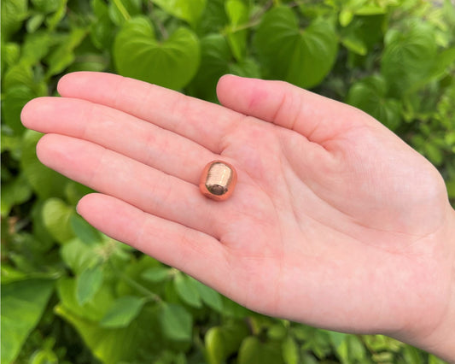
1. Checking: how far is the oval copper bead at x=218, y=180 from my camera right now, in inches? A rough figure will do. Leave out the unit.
10
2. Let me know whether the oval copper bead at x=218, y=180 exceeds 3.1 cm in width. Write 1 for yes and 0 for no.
0
